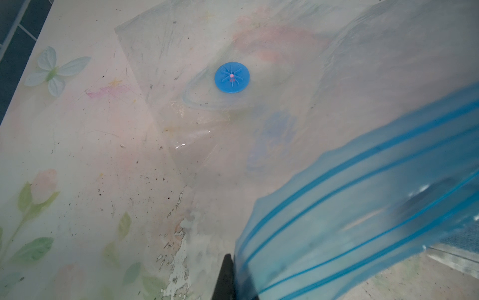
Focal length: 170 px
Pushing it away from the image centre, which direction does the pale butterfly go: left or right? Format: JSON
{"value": "left"}
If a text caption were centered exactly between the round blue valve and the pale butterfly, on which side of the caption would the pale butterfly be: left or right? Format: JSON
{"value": "left"}
